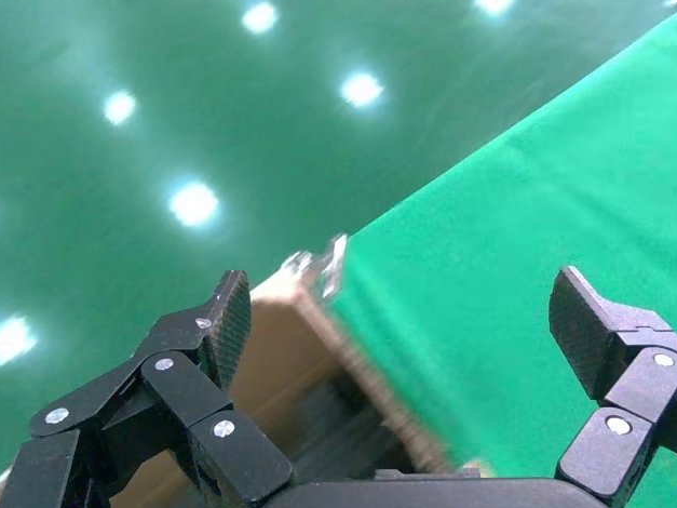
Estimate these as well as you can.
the point at <68, 405> observed depth: 9.9 cm
the point at <100, 436> depth: 9.8 cm
spatial distance the point at <117, 403> to the point at <384, 491>: 6.2 cm
closer one (the point at <117, 403>, the point at <265, 465>): The point at <265, 465>
